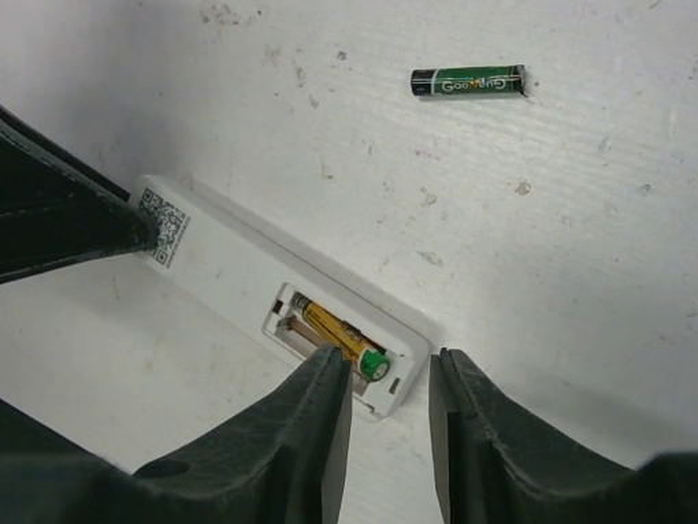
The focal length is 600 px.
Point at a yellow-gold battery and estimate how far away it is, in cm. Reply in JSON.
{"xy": [326, 322], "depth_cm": 23.1}
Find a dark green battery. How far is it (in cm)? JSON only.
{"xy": [479, 80], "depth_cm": 22.0}
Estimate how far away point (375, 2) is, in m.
0.240
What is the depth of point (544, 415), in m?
0.227
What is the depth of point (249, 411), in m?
0.099
